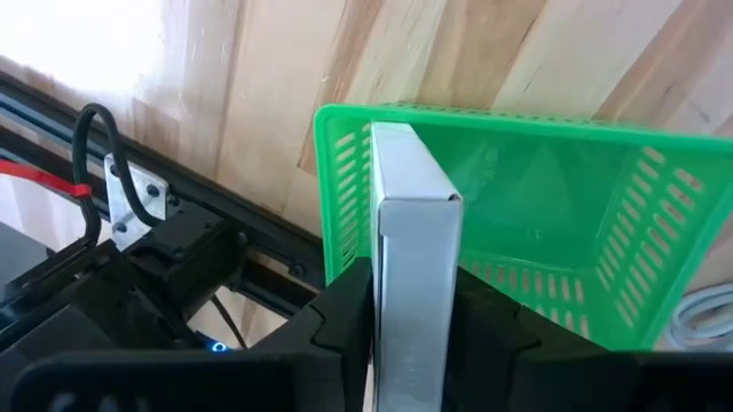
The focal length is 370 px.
- farthest of the green bin seen at (x=573, y=229) and the white box seen at (x=412, y=229): The green bin.
- pixel (x=632, y=60) depth estimate: 16.6 centimetres.
- pixel (x=528, y=211)/pixel (x=26, y=23) farther from lens: Pixel (x=26, y=23).
- pixel (x=621, y=388) z-depth: 3.7 centimetres.
- distance camera to pixel (x=79, y=262): 17.2 centimetres.
